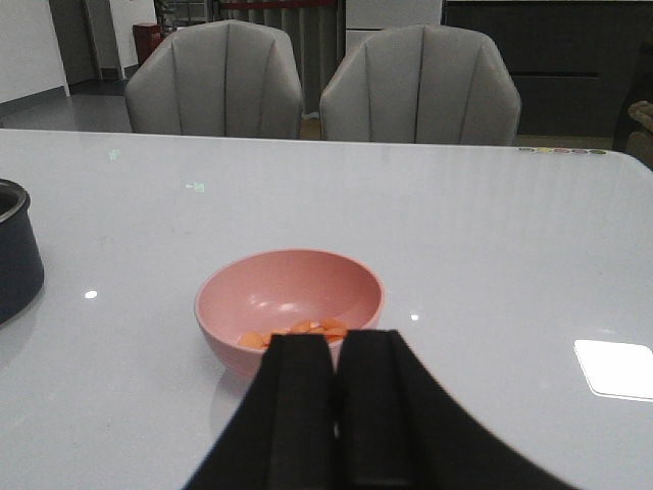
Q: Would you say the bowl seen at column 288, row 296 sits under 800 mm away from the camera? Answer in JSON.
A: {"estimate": true}
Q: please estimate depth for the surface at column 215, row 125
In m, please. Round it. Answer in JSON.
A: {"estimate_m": 1.39}
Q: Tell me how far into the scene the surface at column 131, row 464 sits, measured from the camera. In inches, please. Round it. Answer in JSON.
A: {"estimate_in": 12}
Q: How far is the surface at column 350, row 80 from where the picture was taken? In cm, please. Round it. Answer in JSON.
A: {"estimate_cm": 123}
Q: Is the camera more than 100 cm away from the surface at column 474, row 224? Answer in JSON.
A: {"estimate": false}
